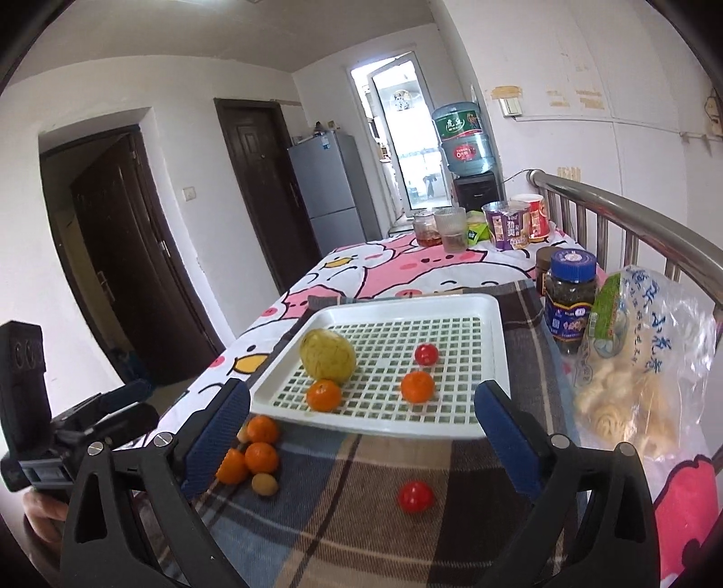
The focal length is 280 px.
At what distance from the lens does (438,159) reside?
9.307 feet

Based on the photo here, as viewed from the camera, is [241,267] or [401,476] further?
[241,267]

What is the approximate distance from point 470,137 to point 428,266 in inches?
35.28

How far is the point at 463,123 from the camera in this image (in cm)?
106.9

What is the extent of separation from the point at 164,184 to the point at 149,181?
16.9cm

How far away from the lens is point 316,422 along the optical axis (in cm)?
27.0

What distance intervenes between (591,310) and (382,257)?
0.64 meters

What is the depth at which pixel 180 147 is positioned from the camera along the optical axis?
1.35 meters

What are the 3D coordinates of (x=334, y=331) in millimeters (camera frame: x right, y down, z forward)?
(-43, 52, 488)

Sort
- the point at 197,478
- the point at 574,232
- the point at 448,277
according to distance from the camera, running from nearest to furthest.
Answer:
the point at 197,478, the point at 448,277, the point at 574,232

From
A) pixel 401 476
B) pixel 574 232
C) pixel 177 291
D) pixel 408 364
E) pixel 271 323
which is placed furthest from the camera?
pixel 177 291

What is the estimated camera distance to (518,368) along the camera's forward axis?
0.966 ft

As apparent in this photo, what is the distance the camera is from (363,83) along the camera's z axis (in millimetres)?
2532

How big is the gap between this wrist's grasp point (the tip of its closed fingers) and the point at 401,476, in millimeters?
164

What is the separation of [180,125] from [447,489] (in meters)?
2.20

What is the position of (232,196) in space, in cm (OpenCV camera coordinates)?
(-95.5, -79.1, 182.5)

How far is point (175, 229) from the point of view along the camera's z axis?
151.0 centimetres

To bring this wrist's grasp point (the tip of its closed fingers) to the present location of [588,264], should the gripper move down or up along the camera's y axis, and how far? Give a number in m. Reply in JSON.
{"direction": "up", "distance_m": 0.079}

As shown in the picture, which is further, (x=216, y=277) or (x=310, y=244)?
(x=310, y=244)

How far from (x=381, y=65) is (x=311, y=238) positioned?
7.222ft

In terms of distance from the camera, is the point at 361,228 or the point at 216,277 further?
the point at 361,228

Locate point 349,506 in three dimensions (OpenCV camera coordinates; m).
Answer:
(-0.008, 0.188, 0.205)

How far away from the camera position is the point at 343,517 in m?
0.20

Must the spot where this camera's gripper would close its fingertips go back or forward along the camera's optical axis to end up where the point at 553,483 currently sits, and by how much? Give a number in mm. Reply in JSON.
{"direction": "back", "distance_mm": 84}

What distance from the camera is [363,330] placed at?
0.46 meters

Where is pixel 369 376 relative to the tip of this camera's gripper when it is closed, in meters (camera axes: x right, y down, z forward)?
(0.012, 0.062, 0.229)

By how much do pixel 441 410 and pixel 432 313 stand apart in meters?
0.19
